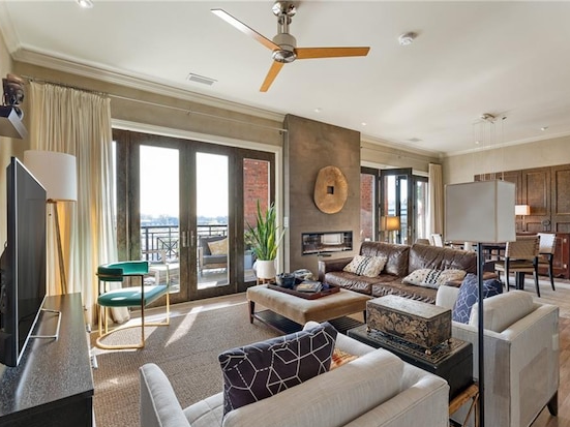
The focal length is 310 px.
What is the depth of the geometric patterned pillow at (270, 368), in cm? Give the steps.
Opposite edges: (223, 383), (336, 339)
Physical span ≈ 37.5 cm
Span in the image = sqrt((336 - 223)^2 + (383 - 339)^2) = 121 px
Distance = focal length * physical span / span in the image = 310 * 37.5 / 121 = 96.1 cm
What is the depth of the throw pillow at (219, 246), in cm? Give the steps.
Opposite edges: (207, 245), (228, 245)
Physical span ≈ 31.6 cm
Span in the image = 228 - 207 = 21 px
Distance = focal length * physical span / span in the image = 310 * 31.6 / 21 = 466.5 cm
